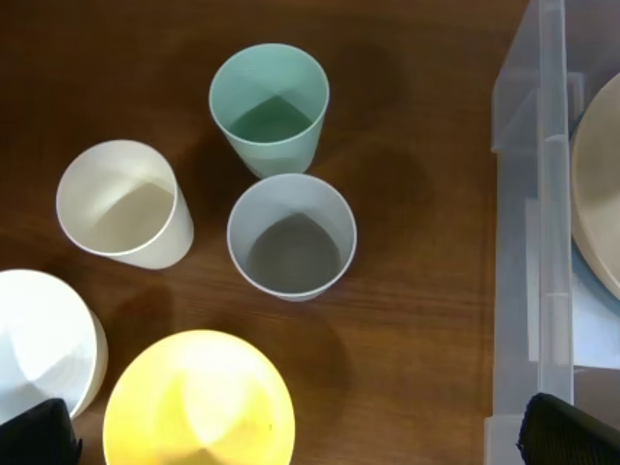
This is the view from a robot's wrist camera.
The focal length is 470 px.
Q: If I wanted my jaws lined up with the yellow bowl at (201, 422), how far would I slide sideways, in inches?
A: 2.8 in to the left, more or less.
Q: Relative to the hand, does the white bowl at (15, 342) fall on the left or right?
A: That's left.
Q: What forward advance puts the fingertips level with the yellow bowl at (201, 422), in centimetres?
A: Close to 17.6 cm.
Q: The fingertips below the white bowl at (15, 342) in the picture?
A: Yes.
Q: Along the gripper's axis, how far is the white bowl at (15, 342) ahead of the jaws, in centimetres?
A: It's 21.8 cm.
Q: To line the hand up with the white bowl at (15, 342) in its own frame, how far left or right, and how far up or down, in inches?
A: It's 8.6 in to the left and 5.6 in down.
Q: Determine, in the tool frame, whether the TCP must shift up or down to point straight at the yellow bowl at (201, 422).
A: It's down.
